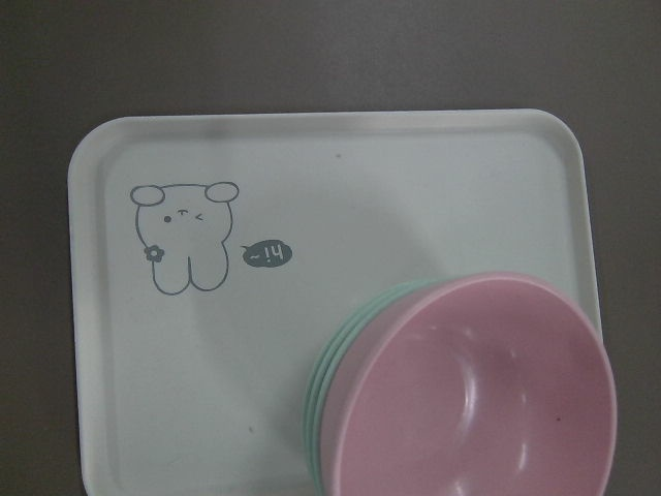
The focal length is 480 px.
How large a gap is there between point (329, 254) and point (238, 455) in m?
0.125

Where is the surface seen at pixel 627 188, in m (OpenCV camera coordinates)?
(0.201, -0.042, 0.325)

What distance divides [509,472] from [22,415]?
10.67 inches

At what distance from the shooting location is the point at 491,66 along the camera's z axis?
0.315 metres

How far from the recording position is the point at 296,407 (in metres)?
0.278

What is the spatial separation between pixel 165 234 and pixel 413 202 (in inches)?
5.86

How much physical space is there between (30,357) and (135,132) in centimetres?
13.5

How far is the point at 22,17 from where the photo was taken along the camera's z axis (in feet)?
0.884

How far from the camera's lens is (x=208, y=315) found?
0.898 feet

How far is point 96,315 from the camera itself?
26.3 centimetres

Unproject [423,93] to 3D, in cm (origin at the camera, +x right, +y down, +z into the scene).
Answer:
(5.9, -10.0, 30.5)

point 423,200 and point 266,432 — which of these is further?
point 423,200

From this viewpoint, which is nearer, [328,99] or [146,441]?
[146,441]

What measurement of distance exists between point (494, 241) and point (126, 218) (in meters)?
0.222

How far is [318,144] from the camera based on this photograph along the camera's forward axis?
291 millimetres

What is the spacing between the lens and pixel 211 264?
276 millimetres

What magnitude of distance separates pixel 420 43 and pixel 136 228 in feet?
0.685

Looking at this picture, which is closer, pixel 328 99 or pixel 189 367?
pixel 189 367

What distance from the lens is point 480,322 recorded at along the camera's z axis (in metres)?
0.269

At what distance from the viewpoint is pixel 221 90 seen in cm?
28.5

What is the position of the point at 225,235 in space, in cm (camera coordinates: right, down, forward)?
(-6.1, -0.9, 27.9)
